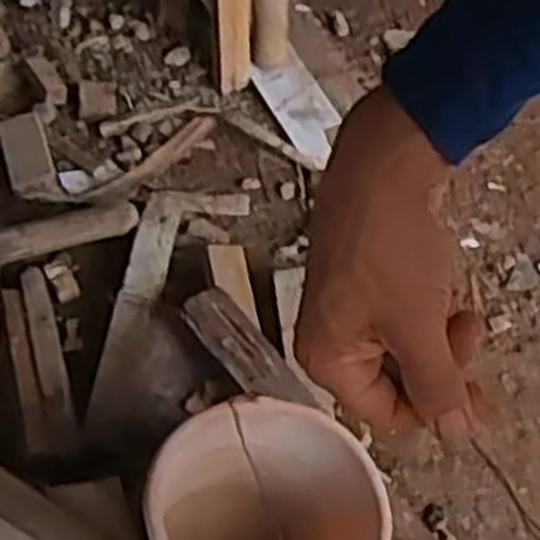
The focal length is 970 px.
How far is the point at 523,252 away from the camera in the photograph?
4.906ft

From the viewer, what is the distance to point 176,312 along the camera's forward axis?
1.407 m

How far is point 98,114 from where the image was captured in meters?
1.683

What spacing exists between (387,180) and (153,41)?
1.479m

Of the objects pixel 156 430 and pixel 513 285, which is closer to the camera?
pixel 156 430

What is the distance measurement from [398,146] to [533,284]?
1148 millimetres

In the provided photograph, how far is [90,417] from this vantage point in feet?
4.289

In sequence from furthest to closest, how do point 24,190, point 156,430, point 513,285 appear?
point 24,190
point 513,285
point 156,430

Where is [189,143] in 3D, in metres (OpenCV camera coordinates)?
(-0.128, -0.203, 1.636)

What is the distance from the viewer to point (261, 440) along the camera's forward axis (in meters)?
1.190

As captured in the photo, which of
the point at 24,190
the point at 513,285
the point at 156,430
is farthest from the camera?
the point at 24,190

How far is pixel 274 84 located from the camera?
1.694m

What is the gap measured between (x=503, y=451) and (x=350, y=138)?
3.381ft

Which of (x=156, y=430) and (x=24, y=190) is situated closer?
(x=156, y=430)

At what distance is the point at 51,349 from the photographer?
4.533ft

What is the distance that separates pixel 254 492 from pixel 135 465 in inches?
7.97

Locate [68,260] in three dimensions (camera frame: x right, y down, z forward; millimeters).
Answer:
(-292, -12, 1475)

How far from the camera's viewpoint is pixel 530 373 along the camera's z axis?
4.490 feet

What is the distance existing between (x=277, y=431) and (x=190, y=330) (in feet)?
0.874

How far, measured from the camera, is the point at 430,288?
1.280 feet

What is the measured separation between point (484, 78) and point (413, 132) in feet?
0.112

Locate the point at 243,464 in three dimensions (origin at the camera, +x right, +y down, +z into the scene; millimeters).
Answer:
(-33, 245, 1214)
